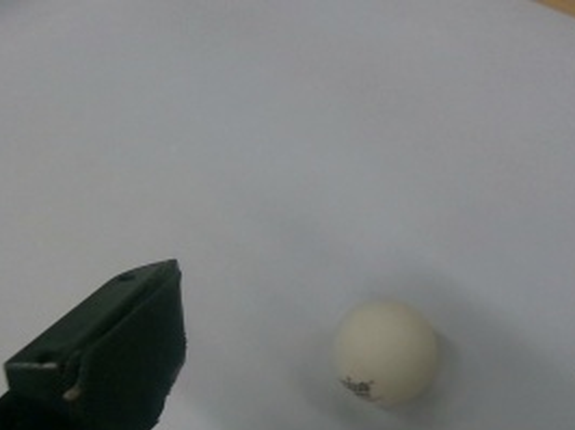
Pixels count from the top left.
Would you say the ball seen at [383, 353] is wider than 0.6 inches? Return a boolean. true
